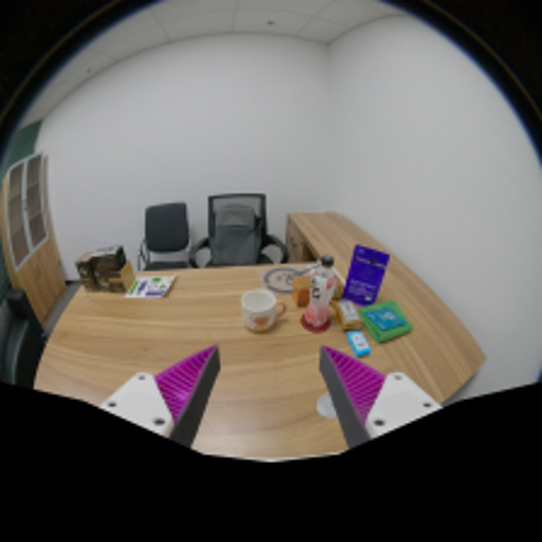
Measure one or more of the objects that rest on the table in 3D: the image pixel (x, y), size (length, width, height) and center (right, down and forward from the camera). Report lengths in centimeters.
1. blue small packet: [356, 339]; [7.7, 4.6, 2.4]; [23.4, 19.8, 51.1] cm
2. white mug: [260, 308]; [14.9, 10.3, 8.6]; [-0.8, 11.0, 58.1] cm

